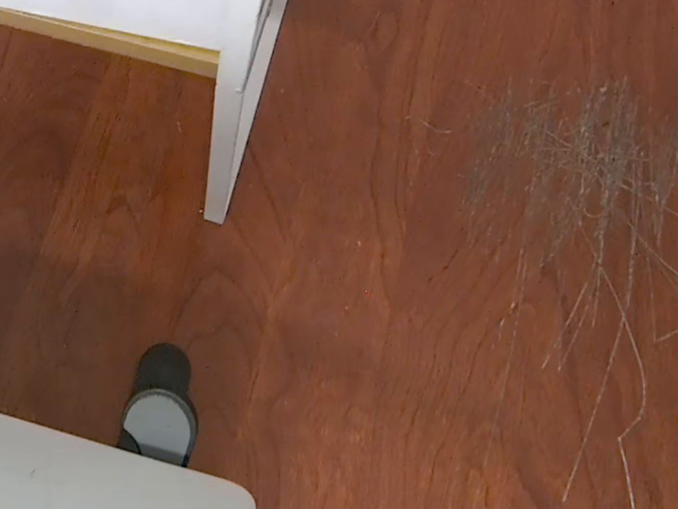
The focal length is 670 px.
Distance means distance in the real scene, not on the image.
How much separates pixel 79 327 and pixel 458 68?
30.1 centimetres

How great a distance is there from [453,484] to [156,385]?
6.49 inches

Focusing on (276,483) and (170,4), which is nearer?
(170,4)

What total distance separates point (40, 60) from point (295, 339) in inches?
10.15

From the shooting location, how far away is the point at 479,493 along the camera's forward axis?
41.0 centimetres

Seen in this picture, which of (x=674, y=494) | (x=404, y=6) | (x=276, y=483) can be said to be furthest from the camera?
(x=404, y=6)

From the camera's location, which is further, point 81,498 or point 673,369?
point 673,369

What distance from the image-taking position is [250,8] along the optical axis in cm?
25.3

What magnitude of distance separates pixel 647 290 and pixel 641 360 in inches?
1.57

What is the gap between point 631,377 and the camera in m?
0.449

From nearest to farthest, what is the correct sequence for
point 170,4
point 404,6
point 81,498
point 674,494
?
1. point 81,498
2. point 170,4
3. point 674,494
4. point 404,6

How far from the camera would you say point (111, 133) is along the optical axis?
44.0 cm

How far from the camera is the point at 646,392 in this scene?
0.448 metres

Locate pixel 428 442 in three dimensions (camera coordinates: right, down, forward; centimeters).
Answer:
(4.1, 9.4, 41.3)

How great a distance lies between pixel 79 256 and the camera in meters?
0.408

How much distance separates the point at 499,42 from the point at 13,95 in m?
0.340

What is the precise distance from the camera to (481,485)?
1.350ft

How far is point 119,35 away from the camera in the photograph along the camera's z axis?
0.896 feet

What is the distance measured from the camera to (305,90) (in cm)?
47.6

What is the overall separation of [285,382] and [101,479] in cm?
17.5

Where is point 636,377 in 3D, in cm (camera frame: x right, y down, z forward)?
(15.0, 6.0, 44.9)

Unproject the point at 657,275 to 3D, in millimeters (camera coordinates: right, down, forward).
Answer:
(170, 8, 473)

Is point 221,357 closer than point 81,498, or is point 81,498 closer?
point 81,498
